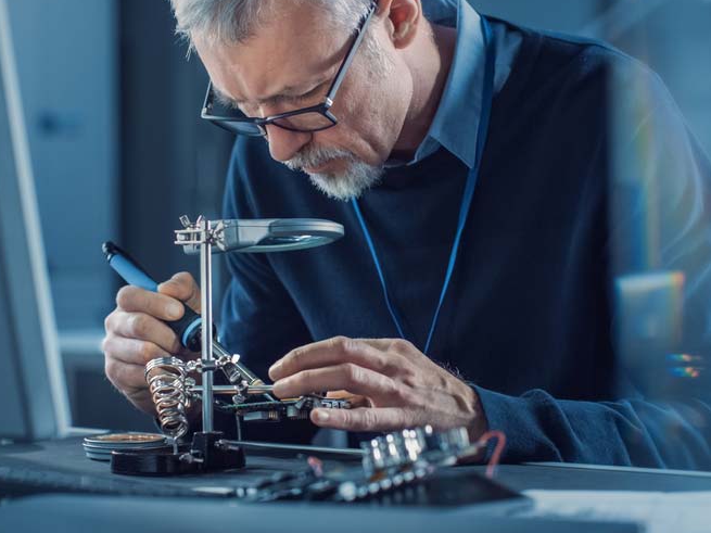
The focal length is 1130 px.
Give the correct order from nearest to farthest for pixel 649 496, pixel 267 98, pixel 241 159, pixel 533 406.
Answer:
pixel 649 496
pixel 533 406
pixel 267 98
pixel 241 159

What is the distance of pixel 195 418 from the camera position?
1100 mm

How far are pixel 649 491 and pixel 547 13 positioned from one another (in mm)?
2856

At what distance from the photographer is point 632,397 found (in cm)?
134

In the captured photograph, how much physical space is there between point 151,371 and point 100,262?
11.2ft

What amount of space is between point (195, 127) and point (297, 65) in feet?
10.0

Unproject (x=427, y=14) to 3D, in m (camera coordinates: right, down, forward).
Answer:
(0.10, -0.36, 1.64)

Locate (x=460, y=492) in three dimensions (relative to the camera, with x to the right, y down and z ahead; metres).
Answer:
(0.07, 0.14, 0.72)

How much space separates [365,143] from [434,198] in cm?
14

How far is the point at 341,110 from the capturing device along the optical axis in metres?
1.38

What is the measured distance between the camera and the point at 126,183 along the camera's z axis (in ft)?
14.8

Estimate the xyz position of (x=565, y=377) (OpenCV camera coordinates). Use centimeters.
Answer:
(27, 14, 146)

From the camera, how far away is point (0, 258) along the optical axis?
93 cm

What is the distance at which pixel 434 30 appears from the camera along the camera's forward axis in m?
1.61

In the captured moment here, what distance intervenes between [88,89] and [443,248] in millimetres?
3128

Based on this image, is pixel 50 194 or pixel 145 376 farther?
pixel 50 194

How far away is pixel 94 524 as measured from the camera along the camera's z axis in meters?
0.59

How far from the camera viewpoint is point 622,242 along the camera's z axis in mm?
1404

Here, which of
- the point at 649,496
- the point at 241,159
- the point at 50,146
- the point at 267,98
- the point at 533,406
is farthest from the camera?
the point at 50,146

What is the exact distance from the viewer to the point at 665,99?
1494 mm

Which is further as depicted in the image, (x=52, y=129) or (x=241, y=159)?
(x=52, y=129)

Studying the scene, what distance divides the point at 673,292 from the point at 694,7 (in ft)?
7.15
